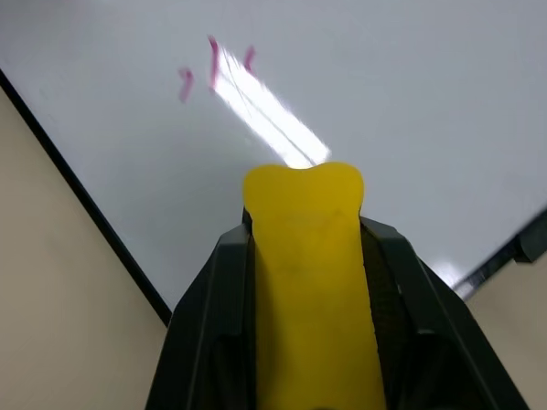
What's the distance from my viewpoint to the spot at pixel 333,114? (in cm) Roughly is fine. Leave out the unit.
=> 13
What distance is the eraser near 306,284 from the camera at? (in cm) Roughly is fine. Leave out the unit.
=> 8
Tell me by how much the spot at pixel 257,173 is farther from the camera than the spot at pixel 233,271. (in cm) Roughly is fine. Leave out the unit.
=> 2
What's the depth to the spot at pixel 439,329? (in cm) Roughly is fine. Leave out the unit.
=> 6
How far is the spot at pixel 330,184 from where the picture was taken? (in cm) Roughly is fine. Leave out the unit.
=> 9
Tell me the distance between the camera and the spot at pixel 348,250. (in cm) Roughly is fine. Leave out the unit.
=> 9
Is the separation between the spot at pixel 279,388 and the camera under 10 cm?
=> Yes.
